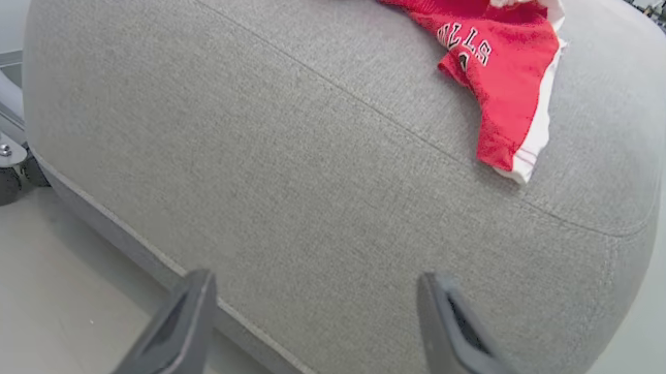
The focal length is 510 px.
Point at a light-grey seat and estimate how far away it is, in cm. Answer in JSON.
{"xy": [252, 125], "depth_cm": 35.4}
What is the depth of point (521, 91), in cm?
32.3
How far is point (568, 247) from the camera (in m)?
0.309
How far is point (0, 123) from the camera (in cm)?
61.2
